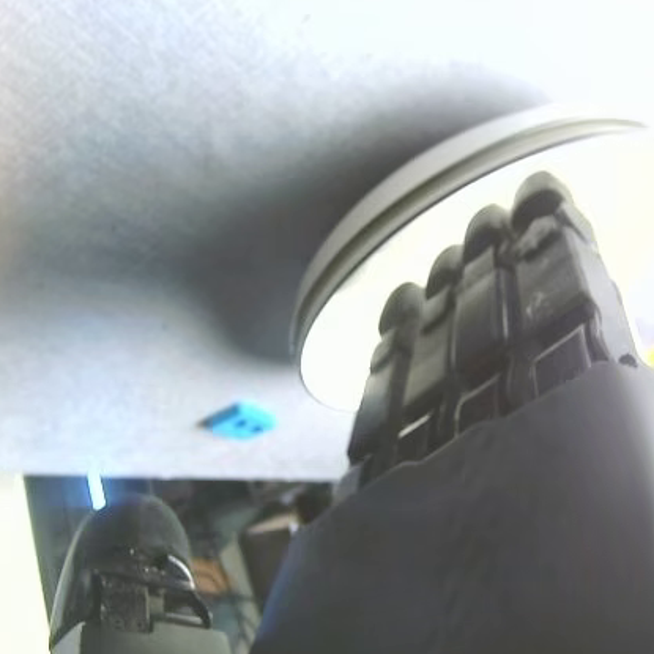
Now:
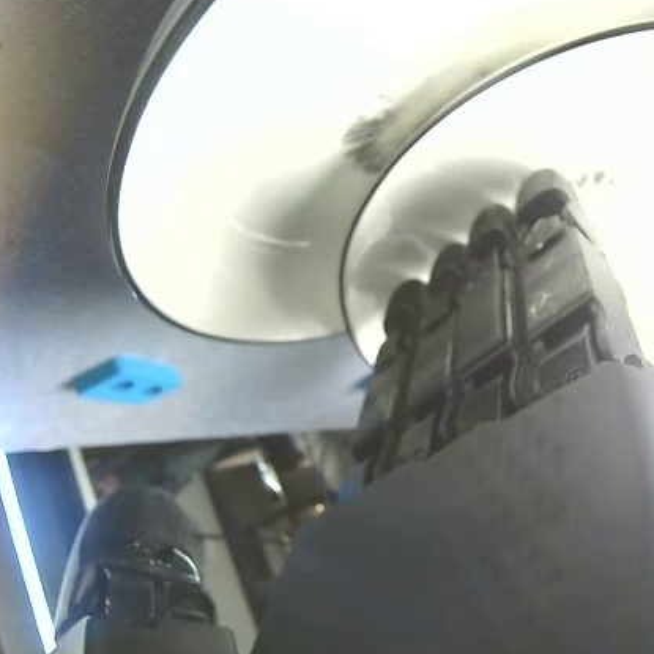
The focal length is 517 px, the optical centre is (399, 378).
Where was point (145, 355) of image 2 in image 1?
[256, 401]
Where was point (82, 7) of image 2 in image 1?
[291, 210]
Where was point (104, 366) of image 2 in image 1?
[231, 407]
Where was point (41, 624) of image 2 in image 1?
hidden
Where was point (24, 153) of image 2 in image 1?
[239, 276]
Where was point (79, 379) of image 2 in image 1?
[212, 417]
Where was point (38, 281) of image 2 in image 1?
[216, 347]
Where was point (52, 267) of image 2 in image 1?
[227, 338]
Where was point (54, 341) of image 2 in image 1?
[207, 388]
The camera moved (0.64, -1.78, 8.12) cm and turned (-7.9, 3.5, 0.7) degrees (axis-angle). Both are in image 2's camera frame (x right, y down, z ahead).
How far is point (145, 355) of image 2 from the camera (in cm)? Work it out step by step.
Same point in image 1: (256, 401)
Lens distortion: small
With the camera's turn undone = (256, 401) rotated by (7.9, -3.5, -0.7) degrees = (221, 331)
Shift in x = 221 - 145 = 76 px
Pixels from centre = 221 - 399 = -178 px
Depth = (focal length × move right - pixels from centre × move ahead) / shift = (517 × 0.64 - (-178) × 8.12) / 76 = (330.88 - (-1445.36)) / 76 = 1776.24 / 76 = 23.4 cm
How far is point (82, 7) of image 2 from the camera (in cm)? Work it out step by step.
Same point in image 1: (291, 210)
Lens distortion: too large to triangulate
Depth ≈ 9.0 cm
